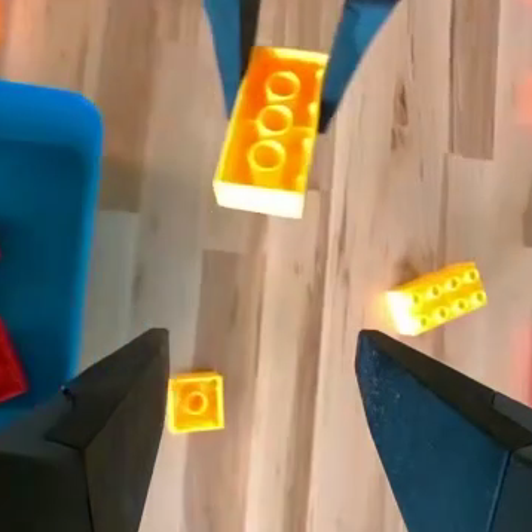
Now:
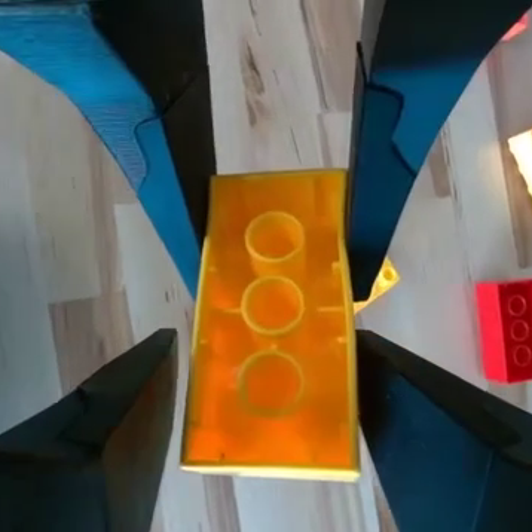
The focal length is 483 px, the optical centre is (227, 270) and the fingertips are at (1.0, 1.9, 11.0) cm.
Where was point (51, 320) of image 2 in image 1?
[202, 264]
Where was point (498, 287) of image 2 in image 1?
out of view
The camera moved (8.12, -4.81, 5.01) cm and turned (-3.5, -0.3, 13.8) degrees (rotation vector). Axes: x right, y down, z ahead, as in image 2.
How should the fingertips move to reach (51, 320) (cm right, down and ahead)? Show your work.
Same point in image 1: (202, 264)
Lens distortion: small
With the camera's turn undone = (202, 264) rotated by (3.5, 0.3, -13.8) degrees = (200, 241)
Disparity in x = 200 - 51 = 149 px
Pixels from centre = 200 - 227 = -27 px
Depth = (focal length × move right - pixels from centre × move ahead) / disparity = (483 × 8.12 - (-27) × 5.01) / 149 = (3921.96 - (-135.27)) / 149 = 4057.23 / 149 = 27.2 cm
Right of the camera = (x - centre x) × depth / focal length = (51 - 227) × 27.2 / 483 = -9.9 cm
Down from the camera = (y - centre y) × depth / focal length = (320 - 270) × 27.2 / 483 = 2.8 cm
From the fingertips = (right, down, depth) - fingertips = (-9.9, 2.8, 27.2) - (1.0, 1.9, 11.0) = (-10.9, 0.9, 16.2) cm
Between the fingers? no
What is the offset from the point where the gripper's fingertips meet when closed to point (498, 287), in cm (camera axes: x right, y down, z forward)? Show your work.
Same point in image 1: out of view, so can't triangulate
Estimated depth ≈ 30.2 cm
Right of the camera ≈ 17.1 cm
Down from the camera ≈ 1.1 cm
From the fingertips = (right, down, depth) - fingertips = (17.1, 1.1, 30.2) - (1.0, 1.9, 11.0) = (16.1, -0.8, 19.2) cm
Between the fingers? no
